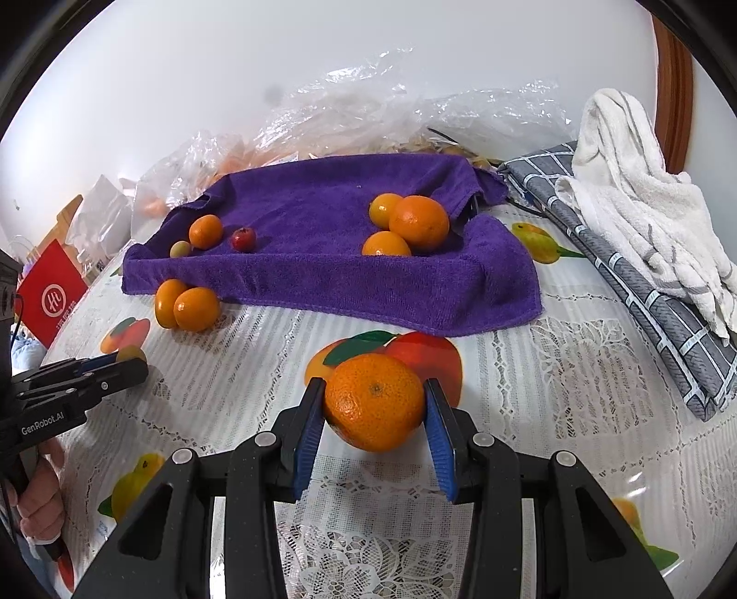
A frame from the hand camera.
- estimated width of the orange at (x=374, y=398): 3.9 centimeters.
